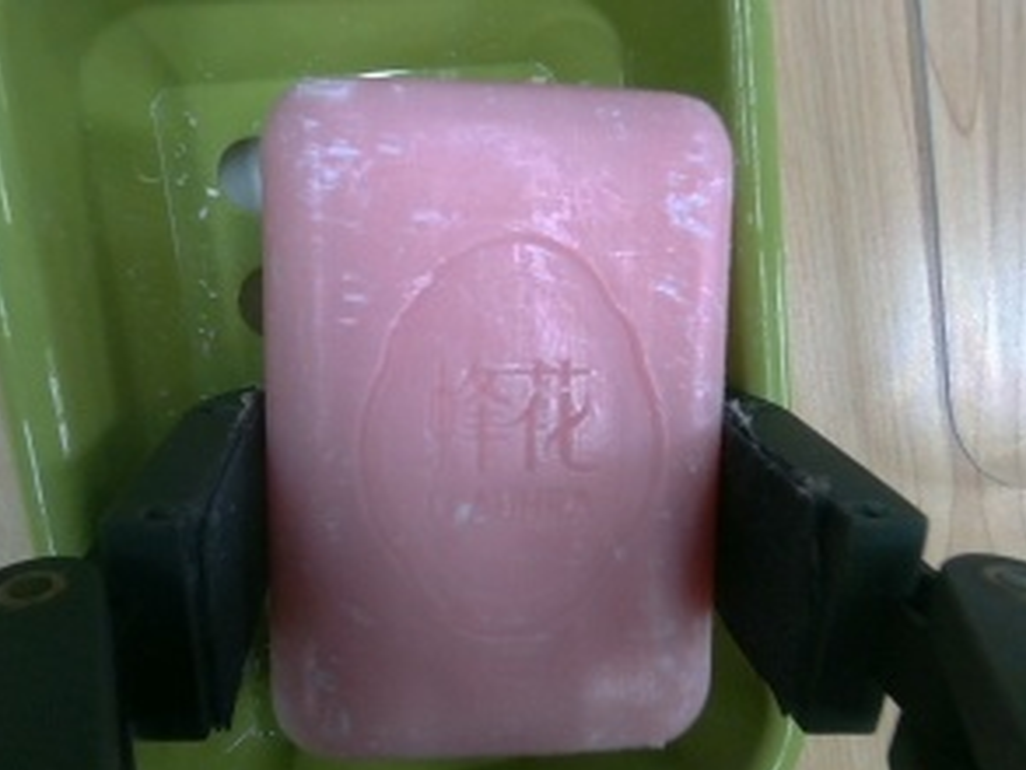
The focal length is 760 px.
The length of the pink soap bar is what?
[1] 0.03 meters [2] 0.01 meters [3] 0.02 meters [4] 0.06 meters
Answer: 4
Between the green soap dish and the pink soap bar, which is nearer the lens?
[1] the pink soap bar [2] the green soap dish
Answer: 1
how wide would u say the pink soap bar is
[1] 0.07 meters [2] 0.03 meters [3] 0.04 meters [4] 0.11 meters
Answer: 3
